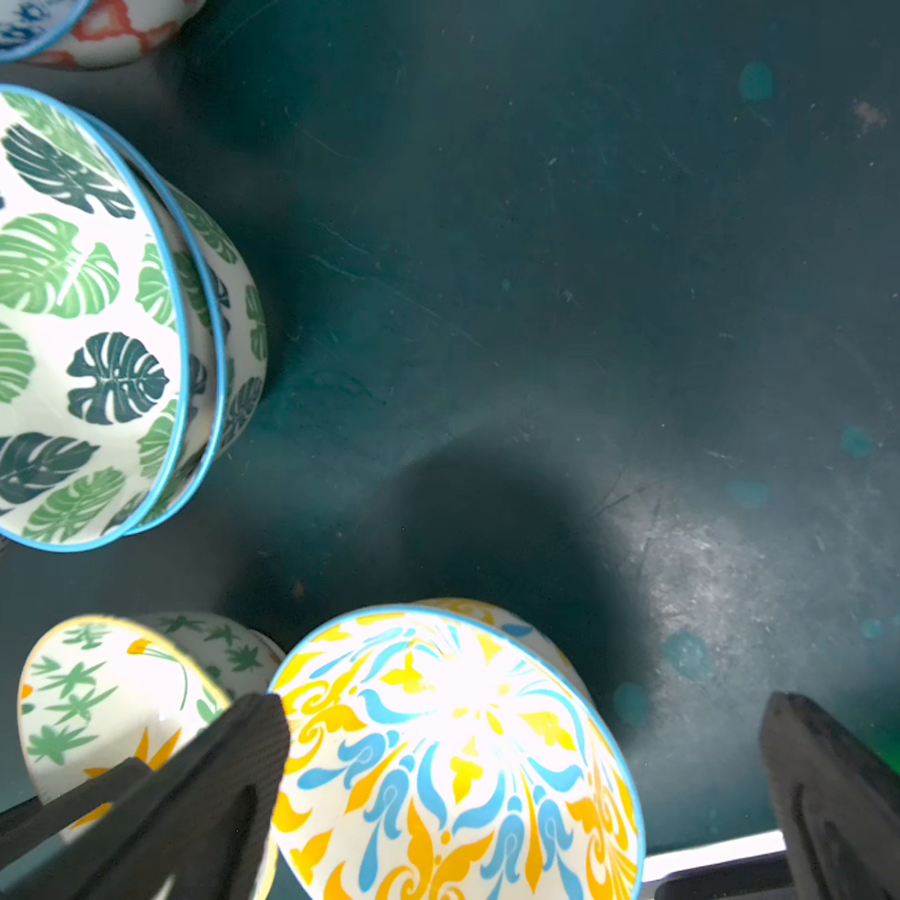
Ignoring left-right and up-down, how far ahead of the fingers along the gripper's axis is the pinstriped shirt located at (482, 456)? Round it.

not in the image

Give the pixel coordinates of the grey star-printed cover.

no grey star-printed cover visible

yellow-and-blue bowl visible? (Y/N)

Y

